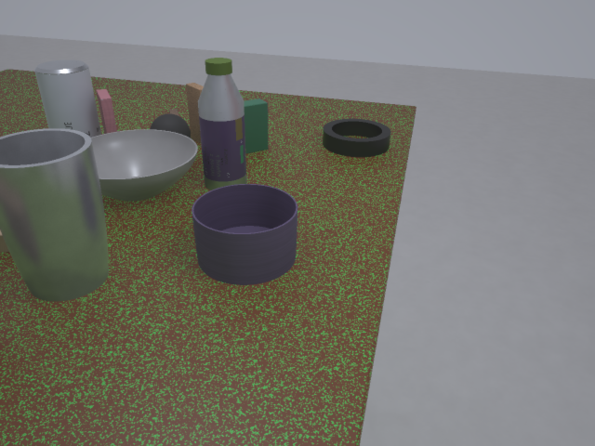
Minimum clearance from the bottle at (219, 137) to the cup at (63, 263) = 16.8 centimeters
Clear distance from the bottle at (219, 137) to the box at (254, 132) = 7.0 centimeters
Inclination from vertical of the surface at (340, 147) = 0°
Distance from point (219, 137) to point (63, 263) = 23.7 centimeters
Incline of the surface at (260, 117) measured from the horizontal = 90°
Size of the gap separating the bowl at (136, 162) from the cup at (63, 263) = 6.7 centimeters
